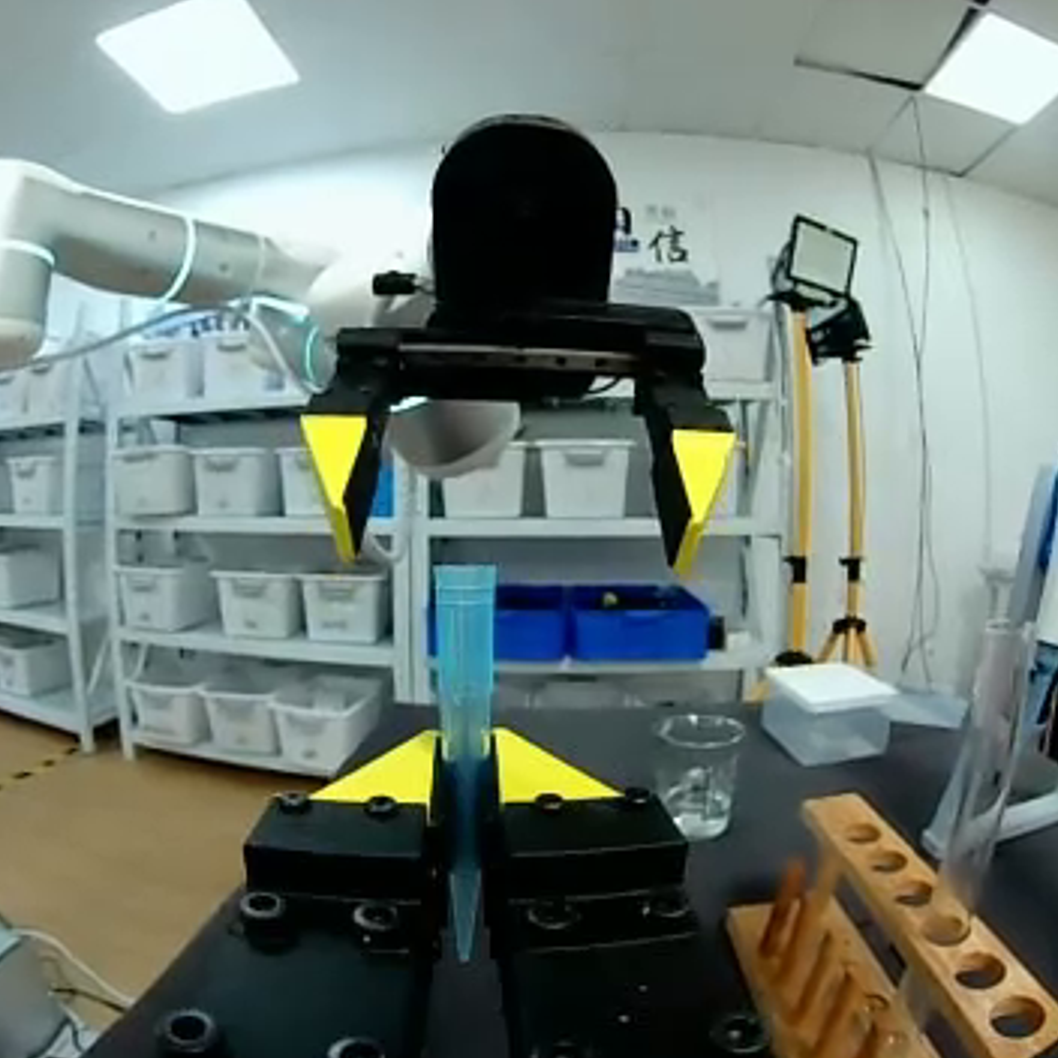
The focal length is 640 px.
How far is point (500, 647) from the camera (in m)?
1.857
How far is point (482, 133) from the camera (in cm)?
19.5
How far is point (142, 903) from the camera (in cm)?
122.8
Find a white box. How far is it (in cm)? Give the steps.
Pixel: (587, 473)
Edge pixels: (545, 479), (626, 479)
Size in the image = 626 − 545 = 81 px
Actual size ≈ 24.5 cm
Distance = focal length × actual size / size in the image = 640 × 24.5 / 81 = 193.6 cm
